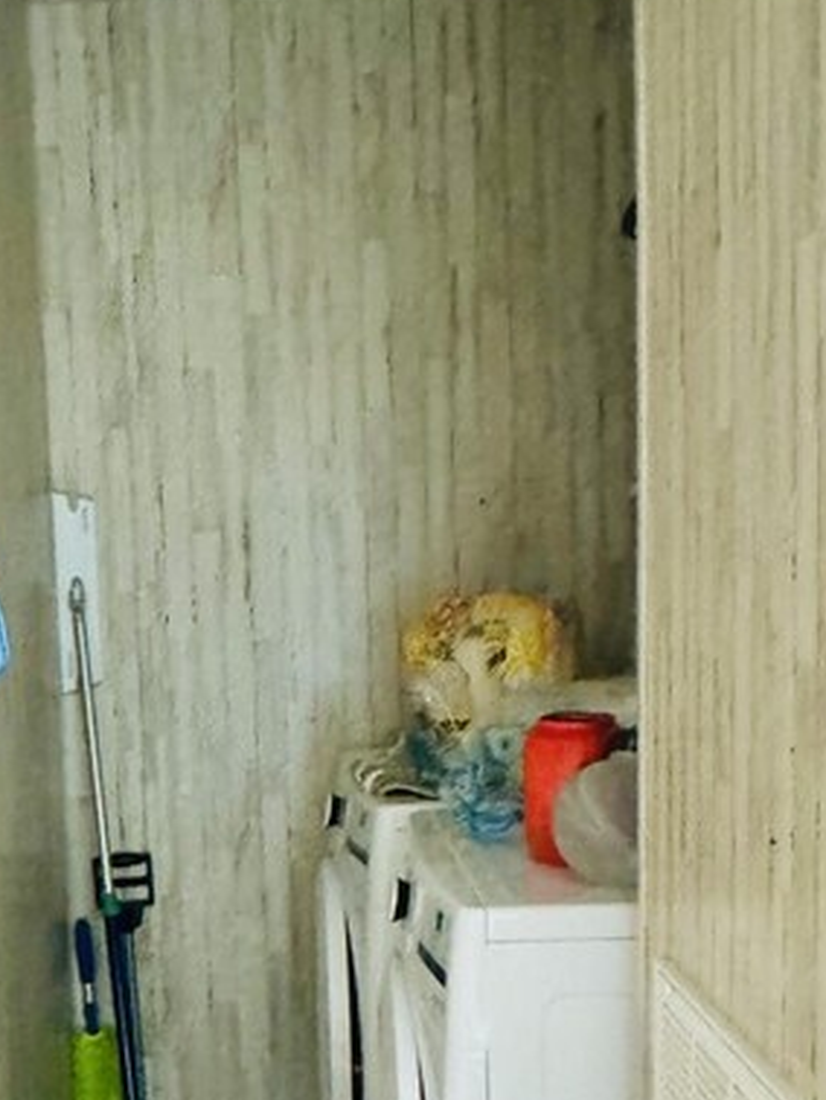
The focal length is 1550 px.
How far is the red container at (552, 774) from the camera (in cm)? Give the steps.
Edge pixels: (601, 713), (534, 863)
True span ~ 23.4 cm
Apparent span = sqrt((601 - 534)**2 + (863 - 713)**2) = 164 px
Distance from the camera = focal length * true span / apparent span = 1550 * 23.4 / 164 = 221.2 cm
